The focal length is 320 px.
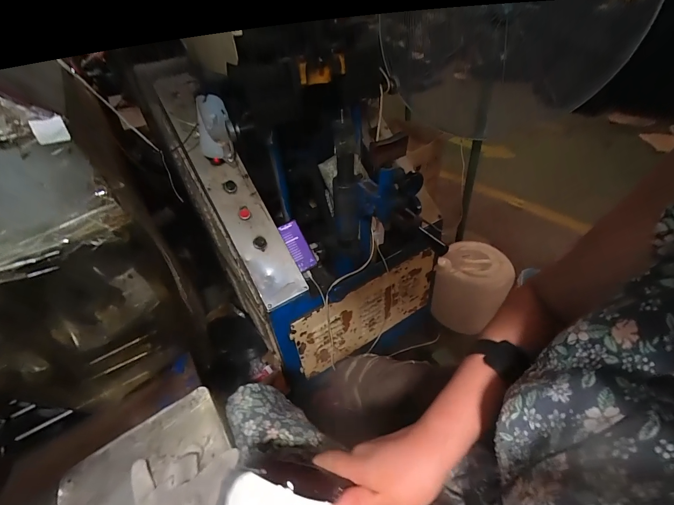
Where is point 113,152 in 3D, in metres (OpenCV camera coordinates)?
(-0.912, -0.406, 1.314)

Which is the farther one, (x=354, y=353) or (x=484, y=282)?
(x=484, y=282)

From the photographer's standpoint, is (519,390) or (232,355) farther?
(232,355)

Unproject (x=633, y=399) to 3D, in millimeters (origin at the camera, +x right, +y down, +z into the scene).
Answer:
(168, 84, 182)

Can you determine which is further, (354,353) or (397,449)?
(354,353)

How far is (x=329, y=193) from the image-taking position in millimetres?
1040

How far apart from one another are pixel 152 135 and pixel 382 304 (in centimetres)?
133.3

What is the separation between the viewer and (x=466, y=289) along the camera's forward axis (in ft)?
4.43

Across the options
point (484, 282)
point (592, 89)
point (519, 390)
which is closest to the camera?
point (519, 390)

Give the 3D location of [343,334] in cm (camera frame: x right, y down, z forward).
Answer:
(2.2, 27.2, 106.9)

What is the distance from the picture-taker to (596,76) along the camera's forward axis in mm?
1009

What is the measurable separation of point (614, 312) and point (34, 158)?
56.7cm

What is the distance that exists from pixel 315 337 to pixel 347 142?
1.889ft

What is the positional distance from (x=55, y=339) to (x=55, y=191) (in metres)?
0.28

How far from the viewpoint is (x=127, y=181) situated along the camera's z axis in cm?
137.4

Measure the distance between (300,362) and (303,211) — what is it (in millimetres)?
577

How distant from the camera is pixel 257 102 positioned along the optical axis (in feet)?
2.32

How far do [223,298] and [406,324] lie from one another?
2.769 ft

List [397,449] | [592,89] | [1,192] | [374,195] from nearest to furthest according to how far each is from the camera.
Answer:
[397,449] < [1,192] < [374,195] < [592,89]

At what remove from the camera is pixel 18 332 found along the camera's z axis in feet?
1.58

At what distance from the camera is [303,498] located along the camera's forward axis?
317 mm

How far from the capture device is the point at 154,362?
636mm

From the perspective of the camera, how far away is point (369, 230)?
38.41 inches
